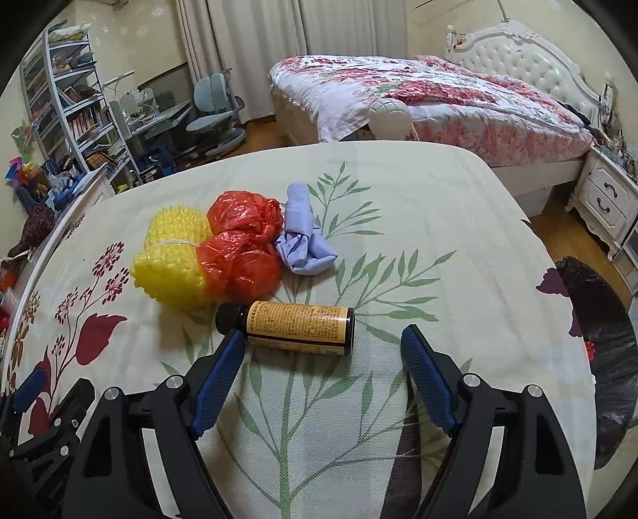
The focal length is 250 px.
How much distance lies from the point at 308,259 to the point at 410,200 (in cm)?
10.4

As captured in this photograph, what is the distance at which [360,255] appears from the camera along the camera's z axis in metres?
0.15

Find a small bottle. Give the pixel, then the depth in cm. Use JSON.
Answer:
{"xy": [290, 327], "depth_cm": 10.8}

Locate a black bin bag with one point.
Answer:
[598, 339]

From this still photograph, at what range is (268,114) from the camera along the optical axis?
227.5cm

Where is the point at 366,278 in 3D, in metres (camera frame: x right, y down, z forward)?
(0.026, 0.006, 0.144)

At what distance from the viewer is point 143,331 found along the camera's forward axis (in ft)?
0.44

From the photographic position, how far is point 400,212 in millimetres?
178

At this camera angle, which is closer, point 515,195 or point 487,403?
point 487,403

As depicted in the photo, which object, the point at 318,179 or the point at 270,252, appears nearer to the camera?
the point at 270,252

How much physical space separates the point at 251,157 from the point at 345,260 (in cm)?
21.0

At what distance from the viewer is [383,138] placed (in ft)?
1.44

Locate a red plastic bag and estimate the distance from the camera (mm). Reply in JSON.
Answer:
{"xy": [239, 252], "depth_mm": 128}

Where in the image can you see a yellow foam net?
[171, 264]

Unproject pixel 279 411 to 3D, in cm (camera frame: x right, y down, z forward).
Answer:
(-2.0, 6.7, 10.1)

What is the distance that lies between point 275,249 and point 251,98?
8.961ft

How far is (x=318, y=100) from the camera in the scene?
559 mm

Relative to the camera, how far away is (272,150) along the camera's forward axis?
0.922 feet

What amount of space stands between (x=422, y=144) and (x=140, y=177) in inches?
62.14

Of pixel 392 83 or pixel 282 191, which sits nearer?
pixel 282 191

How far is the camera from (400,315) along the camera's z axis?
126 mm

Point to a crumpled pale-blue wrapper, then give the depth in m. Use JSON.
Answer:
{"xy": [302, 240], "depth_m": 0.145}
